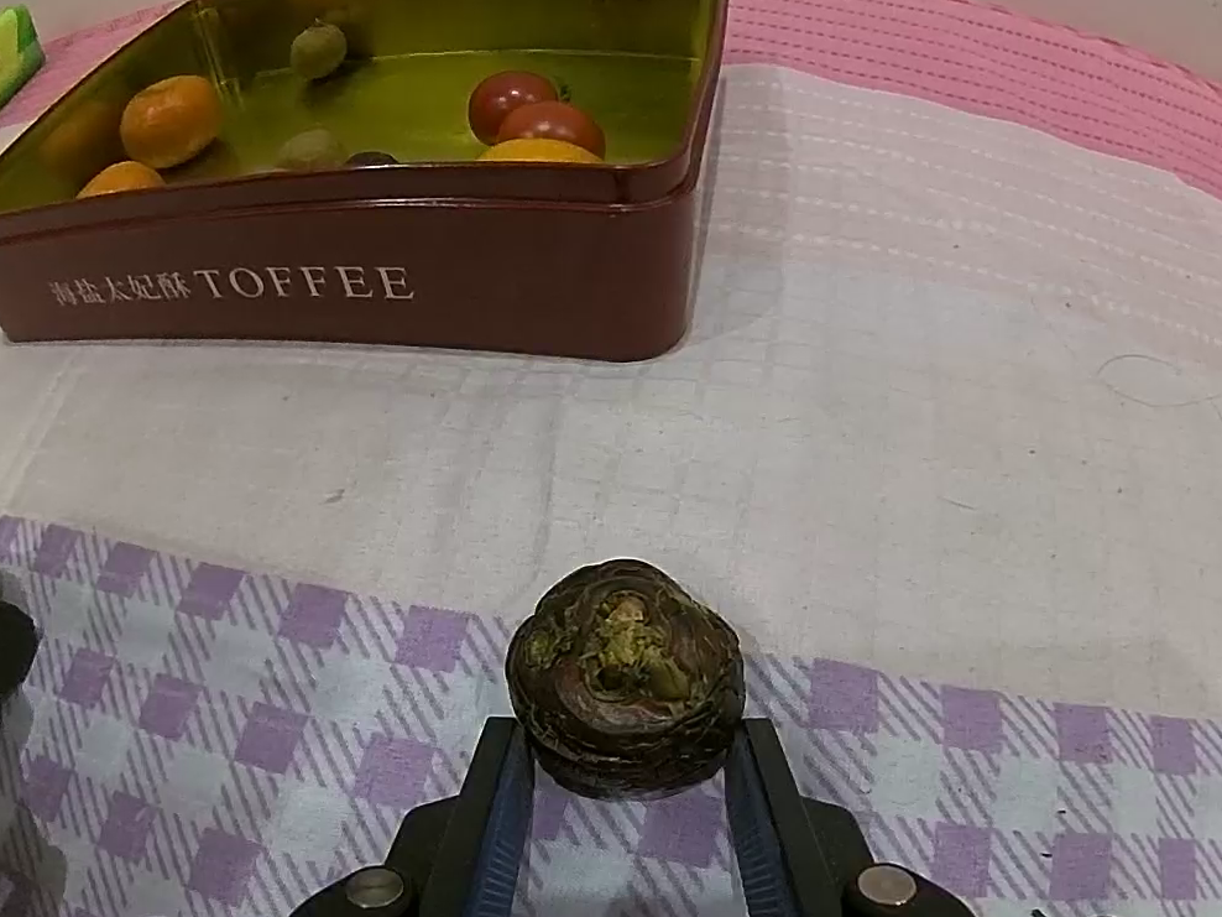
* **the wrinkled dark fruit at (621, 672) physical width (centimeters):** 3.8
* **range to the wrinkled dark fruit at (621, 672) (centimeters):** 11.2
